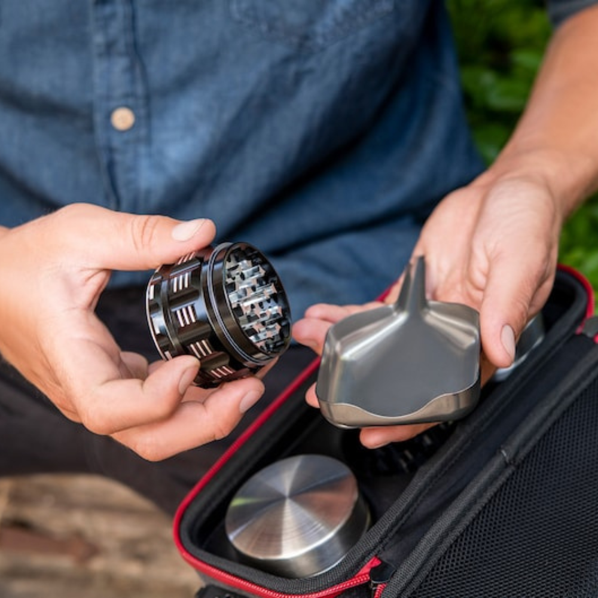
> For the dark metal grinder ring located at (220, 311), is its width over 5 centimetres?
[A] Yes [B] No
A
> How much jaw opening does the stainless steel disc located at (297, 515) require?
[A] 7.0 centimetres [B] 14.6 centimetres [C] 1.6 centimetres [D] 3.3 centimetres
A
> Taking depth into account, what's the distance between the stainless steel disc located at (297, 515) and the dark metal grinder ring located at (220, 311)?
[A] 7.2 centimetres [B] 30.1 centimetres [C] 11.6 centimetres [D] 18.7 centimetres
C
> At what distance from the camera does the stainless steel disc located at (297, 515) appear?
[A] 39.8 centimetres [B] 67.1 centimetres
B
